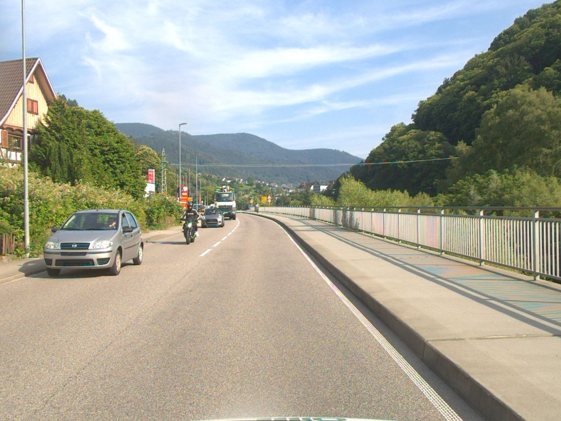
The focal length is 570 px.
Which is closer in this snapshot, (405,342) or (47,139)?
(405,342)

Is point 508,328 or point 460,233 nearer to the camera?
point 508,328

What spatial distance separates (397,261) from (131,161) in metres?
35.1

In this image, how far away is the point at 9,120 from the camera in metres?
37.4

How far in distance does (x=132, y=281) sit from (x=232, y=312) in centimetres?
405

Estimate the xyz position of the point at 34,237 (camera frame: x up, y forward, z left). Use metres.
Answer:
(-0.78, 17.06, 7.45)

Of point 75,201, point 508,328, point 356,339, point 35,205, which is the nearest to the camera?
point 508,328

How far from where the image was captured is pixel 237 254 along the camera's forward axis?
18.3m

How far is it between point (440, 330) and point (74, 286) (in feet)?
25.0

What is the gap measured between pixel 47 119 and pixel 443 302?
37091 millimetres

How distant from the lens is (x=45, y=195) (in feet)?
57.5

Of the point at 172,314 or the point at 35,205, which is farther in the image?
the point at 35,205

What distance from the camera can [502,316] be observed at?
690cm

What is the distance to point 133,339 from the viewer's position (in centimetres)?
657

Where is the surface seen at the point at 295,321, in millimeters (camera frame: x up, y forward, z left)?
(-1434, 7715, -197)

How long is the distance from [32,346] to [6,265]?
8.76 meters

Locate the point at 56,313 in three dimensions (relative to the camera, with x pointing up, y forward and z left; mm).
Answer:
(-1413, 8103, 3225)

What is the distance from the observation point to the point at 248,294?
10.0 meters

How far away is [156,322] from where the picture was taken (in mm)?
7495

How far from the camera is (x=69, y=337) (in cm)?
666

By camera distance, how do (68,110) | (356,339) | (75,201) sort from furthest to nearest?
1. (68,110)
2. (75,201)
3. (356,339)

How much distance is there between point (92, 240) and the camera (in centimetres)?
1294

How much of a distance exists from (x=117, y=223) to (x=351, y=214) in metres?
17.4
